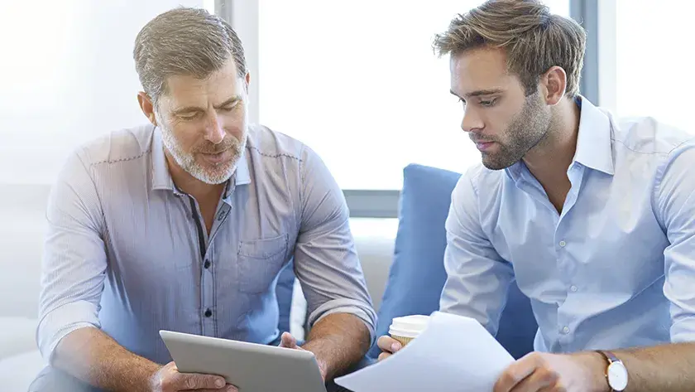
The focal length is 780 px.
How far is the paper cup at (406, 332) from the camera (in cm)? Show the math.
Opposite edges: (394, 339), (426, 315)
True size ≈ 6.6 cm
Size in pixels = √((426 - 394)² + (339 - 315)²) = 40 px
Distance from the camera = focal length · true size / size in pixels = 780 · 6.6 / 40 = 128.7 cm
